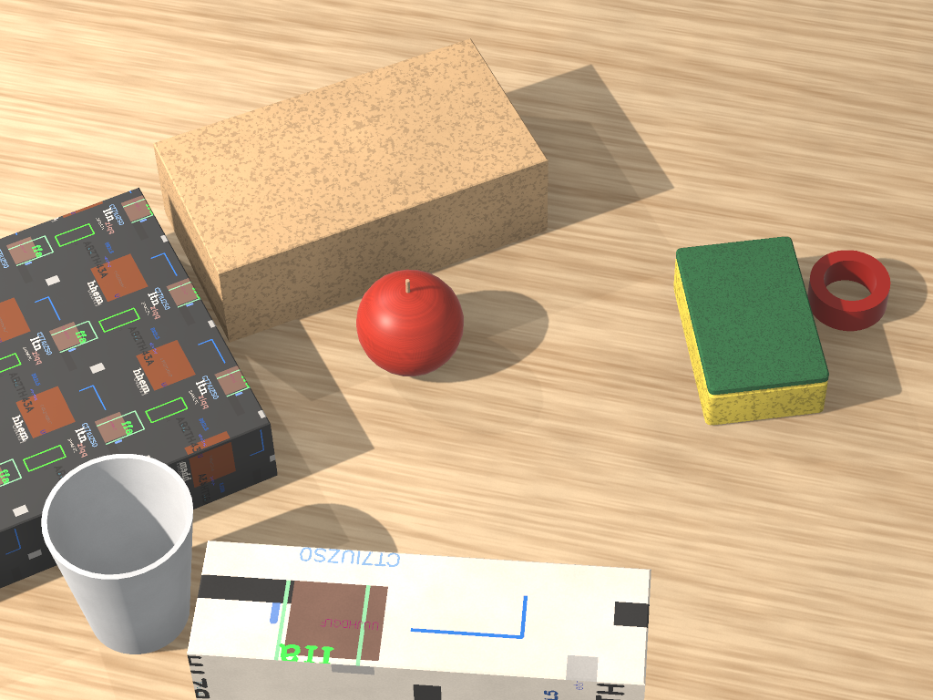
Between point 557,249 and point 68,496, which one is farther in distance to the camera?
point 557,249

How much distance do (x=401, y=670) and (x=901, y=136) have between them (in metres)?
0.703

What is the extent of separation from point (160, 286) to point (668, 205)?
331 mm

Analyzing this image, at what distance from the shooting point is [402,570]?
1055 mm

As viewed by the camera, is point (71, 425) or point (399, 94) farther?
point (399, 94)

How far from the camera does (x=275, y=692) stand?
105.1 centimetres

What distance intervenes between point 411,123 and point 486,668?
567 mm

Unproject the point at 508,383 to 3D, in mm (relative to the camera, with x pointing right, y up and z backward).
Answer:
(26, -20, -1477)

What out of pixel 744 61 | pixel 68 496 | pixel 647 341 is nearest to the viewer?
pixel 68 496

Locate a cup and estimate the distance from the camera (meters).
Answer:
[124, 536], 1.374 meters

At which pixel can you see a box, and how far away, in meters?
[352, 187], 1.487 meters

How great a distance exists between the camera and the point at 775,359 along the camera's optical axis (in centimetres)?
143.8

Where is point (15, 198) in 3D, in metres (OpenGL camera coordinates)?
(-0.290, 0.098, -1.577)

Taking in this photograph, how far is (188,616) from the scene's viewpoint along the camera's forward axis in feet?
4.518

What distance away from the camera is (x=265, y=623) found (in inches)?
40.92

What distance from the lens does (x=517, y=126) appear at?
1.516m

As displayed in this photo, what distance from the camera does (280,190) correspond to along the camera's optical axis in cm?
148.6

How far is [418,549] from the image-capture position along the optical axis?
1405 millimetres

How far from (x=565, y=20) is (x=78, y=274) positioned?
0.402 metres
